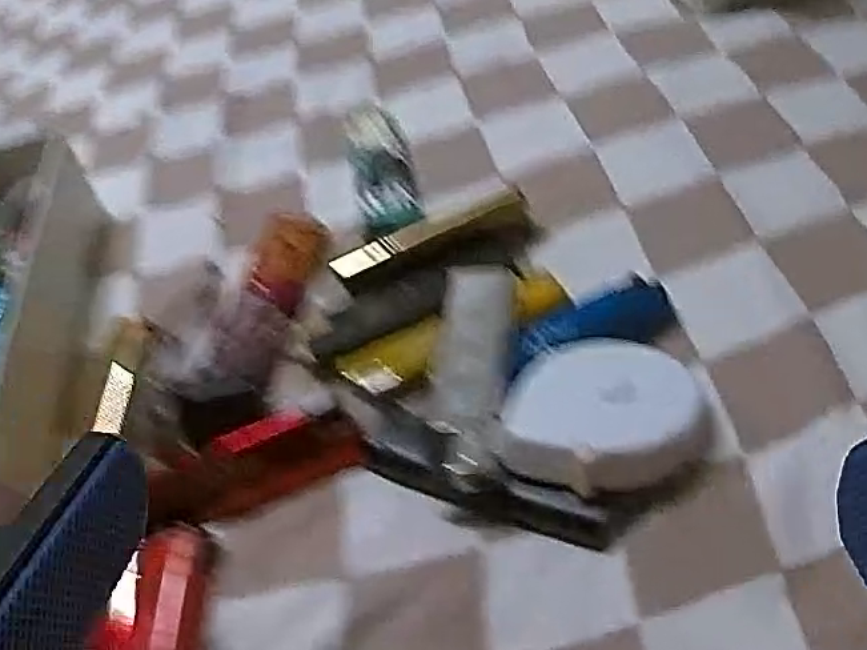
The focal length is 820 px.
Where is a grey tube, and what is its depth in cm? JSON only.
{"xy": [478, 341], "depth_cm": 24.7}
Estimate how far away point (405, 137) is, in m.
0.35
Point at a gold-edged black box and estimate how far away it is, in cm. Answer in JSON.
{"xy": [426, 227], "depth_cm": 29.1}
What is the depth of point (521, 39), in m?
0.40
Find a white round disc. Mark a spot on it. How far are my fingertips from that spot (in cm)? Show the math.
Where the fingertips would meet: at (503, 432), depth ≈ 12.9 cm
White round disc: at (601, 413), depth ≈ 21.7 cm
Ahead = object depth - fingertip depth = 21.7 - 12.9 = 8.8 cm
Right of the fingertips ≈ 2.7 cm
Down from the fingertips ≈ 2.0 cm
Straight-line distance = √(ahead² + right² + down²) = √(8.8² + 2.7² + 2.0²) = 9.4 cm
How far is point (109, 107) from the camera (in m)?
0.41
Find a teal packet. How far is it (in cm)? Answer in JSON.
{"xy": [381, 159], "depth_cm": 33.5}
